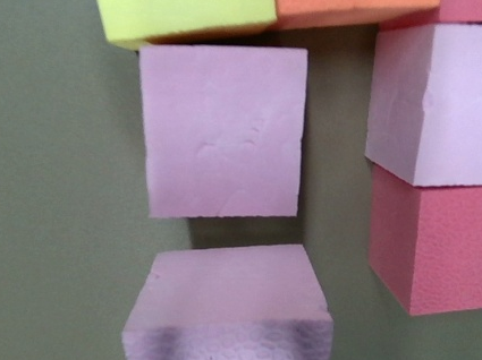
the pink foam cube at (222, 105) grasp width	0.06 m
